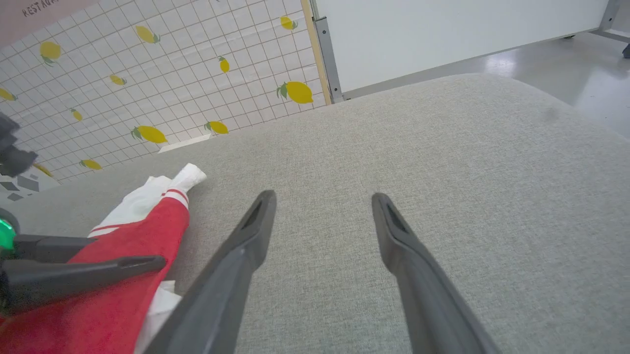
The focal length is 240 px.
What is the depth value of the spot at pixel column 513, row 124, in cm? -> That's 25.6 centimeters.
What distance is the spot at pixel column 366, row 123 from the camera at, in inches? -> 12.5 inches or so.
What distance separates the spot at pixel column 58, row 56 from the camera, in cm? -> About 72.4 centimeters from the camera.
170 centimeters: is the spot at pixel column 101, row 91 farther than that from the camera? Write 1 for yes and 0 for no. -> 0
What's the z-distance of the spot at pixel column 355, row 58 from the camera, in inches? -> The depth is 38.3 inches.
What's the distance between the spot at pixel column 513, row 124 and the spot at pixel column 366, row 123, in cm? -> Estimated: 15.8 centimeters.
